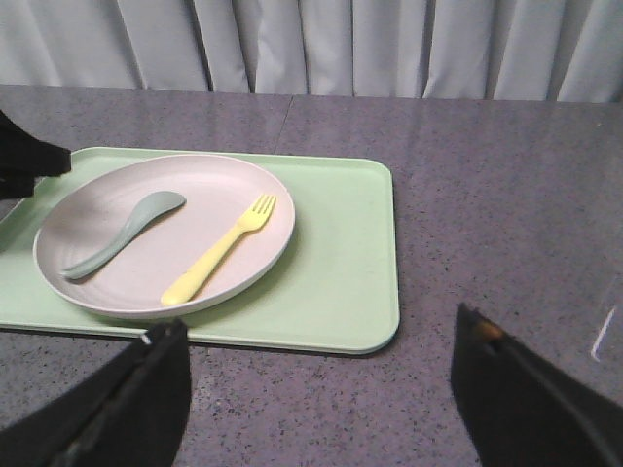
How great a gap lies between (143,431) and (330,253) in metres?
0.351

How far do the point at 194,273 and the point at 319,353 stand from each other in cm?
12.9

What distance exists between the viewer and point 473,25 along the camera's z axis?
0.639 m

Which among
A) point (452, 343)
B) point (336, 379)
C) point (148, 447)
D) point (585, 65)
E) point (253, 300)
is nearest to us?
point (148, 447)

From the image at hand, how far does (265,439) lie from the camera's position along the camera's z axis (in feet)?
1.002

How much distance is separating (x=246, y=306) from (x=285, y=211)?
10.8cm

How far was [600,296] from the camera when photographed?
1.303ft

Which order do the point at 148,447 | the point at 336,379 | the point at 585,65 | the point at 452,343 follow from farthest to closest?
1. the point at 585,65
2. the point at 452,343
3. the point at 336,379
4. the point at 148,447

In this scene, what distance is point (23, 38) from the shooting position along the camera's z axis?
0.732m

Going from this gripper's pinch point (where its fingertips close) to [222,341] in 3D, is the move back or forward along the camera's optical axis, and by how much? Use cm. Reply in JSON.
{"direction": "forward", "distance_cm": 24.0}

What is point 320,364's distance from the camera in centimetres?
34.8

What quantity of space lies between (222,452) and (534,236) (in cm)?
33.6

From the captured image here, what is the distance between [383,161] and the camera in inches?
22.50

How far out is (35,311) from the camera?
38.8 centimetres

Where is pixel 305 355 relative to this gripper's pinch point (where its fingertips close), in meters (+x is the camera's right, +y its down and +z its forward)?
(-0.005, 0.066, 0.237)

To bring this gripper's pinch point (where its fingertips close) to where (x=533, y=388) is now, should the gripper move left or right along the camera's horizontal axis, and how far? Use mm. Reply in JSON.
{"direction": "right", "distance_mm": 34}

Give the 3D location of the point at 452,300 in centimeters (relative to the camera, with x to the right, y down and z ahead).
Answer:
(11.8, 6.4, 39.5)

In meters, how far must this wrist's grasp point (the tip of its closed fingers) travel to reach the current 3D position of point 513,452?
0.046

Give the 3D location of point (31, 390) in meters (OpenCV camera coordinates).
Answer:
(-0.191, 0.117, 0.335)

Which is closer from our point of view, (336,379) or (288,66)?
(336,379)

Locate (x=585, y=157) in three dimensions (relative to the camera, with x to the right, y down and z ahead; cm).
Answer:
(32.7, -7.7, 57.1)

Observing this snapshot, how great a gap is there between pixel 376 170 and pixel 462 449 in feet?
1.023

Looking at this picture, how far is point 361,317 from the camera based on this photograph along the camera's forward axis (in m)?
0.378

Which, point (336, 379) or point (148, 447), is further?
point (336, 379)

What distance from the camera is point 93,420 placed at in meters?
0.074

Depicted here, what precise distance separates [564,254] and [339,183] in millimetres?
229
